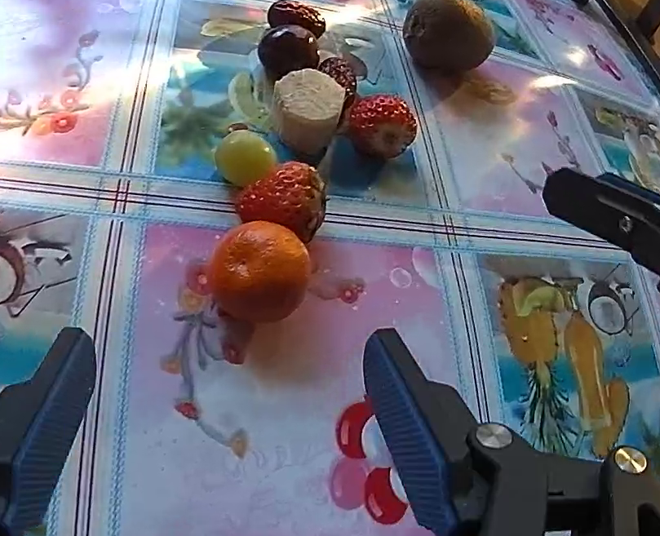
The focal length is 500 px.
> The point at x=133, y=326 or the point at x=443, y=329: which one is nearer the camera?
The point at x=133, y=326, by the look of it.
> Tell me how far it is between the point at x=552, y=48 and the point at x=133, y=326. (Unit: centimetres) No need to be exact.
They're about 37 centimeters apart.
> Estimate the real-world distance between the point at x=439, y=245 and the point at x=14, y=25. (Unit: centimetres) No need to be exact.
Roughly 24 centimeters.
> Judging from the image, how far is the point at x=443, y=329 from the point at x=455, y=396? (Unit: centimetres) No need to be exact.
My estimate is 11 centimeters.
> Compute the depth of the point at x=455, y=396 in camera coordinates. (Unit: centimetres) No need to be exact.
The depth is 9 centimeters.
> Is the point at x=552, y=48 nearer to the point the photo was taken from than the point at x=601, y=380?
No.
> Depth reading at the point at x=14, y=25? (Unit: centimetres) No need to be exact.
Looks like 20 centimeters.
> Does the point at x=439, y=245 fall at a range of less than 40 centimeters from the camera?
Yes.
